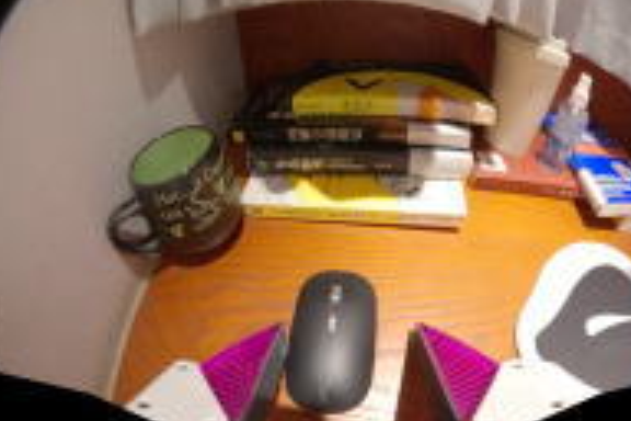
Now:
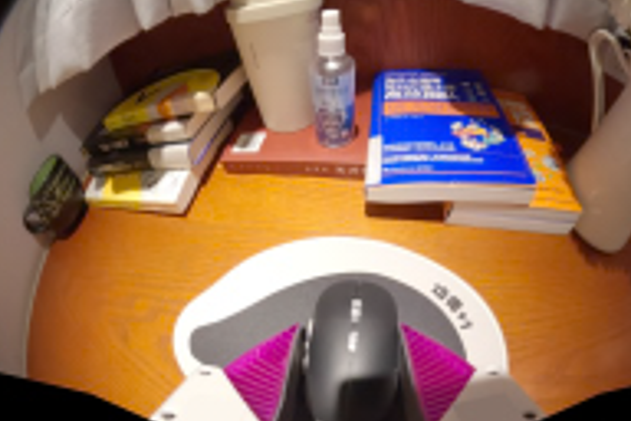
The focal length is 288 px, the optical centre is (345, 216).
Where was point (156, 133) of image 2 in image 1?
[424, 132]
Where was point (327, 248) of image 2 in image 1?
[581, 251]
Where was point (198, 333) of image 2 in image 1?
[539, 339]
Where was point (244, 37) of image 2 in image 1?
[531, 69]
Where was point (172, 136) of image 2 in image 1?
[448, 140]
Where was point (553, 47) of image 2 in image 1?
out of view
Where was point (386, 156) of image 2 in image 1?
[599, 184]
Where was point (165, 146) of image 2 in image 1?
[437, 150]
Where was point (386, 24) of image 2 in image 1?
hidden
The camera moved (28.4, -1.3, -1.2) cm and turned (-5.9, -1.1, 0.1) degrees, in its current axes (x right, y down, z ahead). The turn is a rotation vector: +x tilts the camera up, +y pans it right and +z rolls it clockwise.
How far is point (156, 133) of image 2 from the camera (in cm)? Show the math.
Match in image 1: (424, 132)
Lens distortion: too large to triangulate
Estimated depth ≈ 25.4 cm
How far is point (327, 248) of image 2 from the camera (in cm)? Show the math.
Match in image 1: (581, 251)
Lens distortion: too large to triangulate
Estimated depth ≈ 24.6 cm
